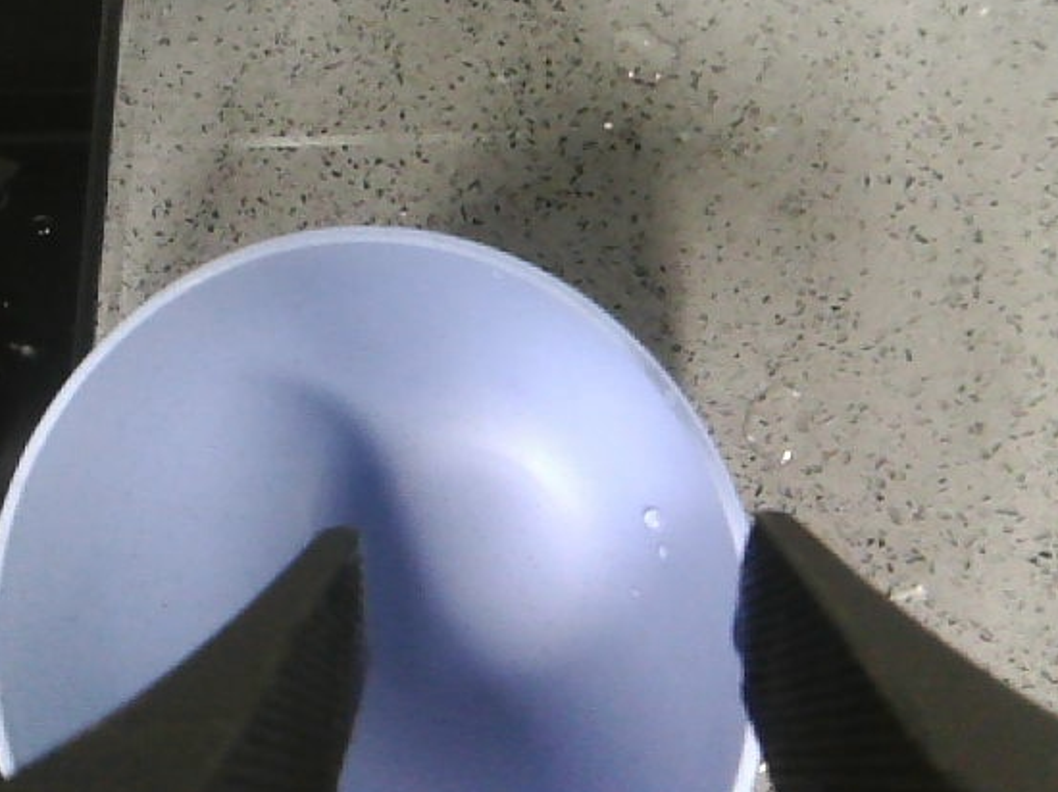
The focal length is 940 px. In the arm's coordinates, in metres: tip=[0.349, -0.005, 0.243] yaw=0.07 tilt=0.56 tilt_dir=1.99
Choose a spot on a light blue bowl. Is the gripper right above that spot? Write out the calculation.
Light blue bowl: at (401, 383)
Spot straight below the gripper: (654, 542)
Error right in the image ≈ -0.057 m
Error up in the image ≈ 0.038 m
Image right, in the arm's axes = (cos(yaw), sin(yaw)) = (cos(0.07), sin(0.07)) = (0.998, 0.070)
Image up, in the arm's axes = (-sin(yaw), cos(yaw)) = (-0.070, 0.998)
Move = error right * image right + error up * image up = -0.057 * (0.998, 0.070) + 0.038 * (-0.070, 0.998) = (-0.060, 0.034) m
Target = tip + move = (0.349, -0.005) + (-0.060, 0.034) = (0.289, 0.029) m
Length of the move = sqrt((-0.060)^2 + 0.034^2) = 0.069 m
Lined up (within 0.02 m)? 0.069 >= 0.02, so no
